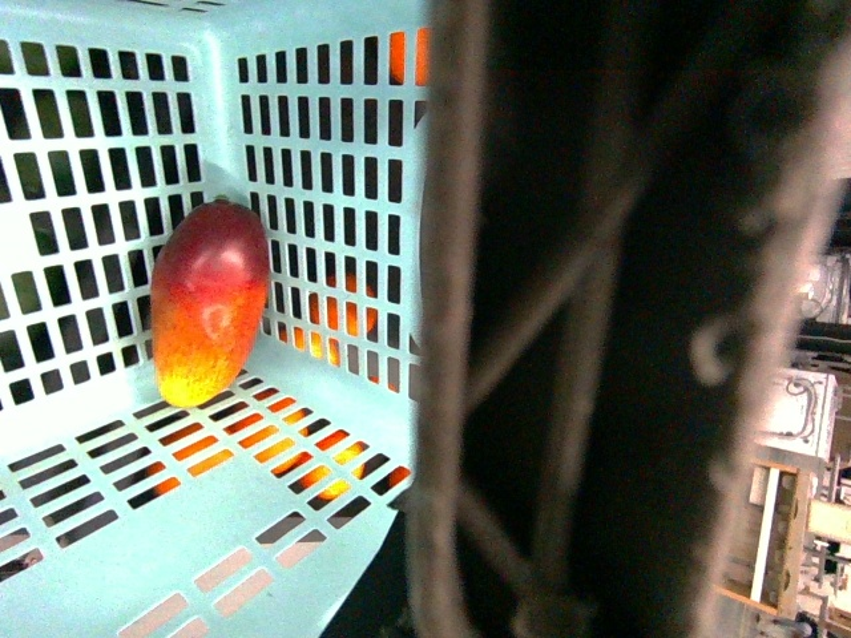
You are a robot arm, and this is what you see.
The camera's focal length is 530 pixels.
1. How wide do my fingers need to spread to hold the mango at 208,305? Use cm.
~5.9 cm
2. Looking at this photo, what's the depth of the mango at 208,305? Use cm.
~27.8 cm
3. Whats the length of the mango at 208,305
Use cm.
~10.9 cm
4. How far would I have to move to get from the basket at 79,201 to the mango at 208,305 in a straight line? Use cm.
~7.6 cm
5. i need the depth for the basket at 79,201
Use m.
~0.253 m
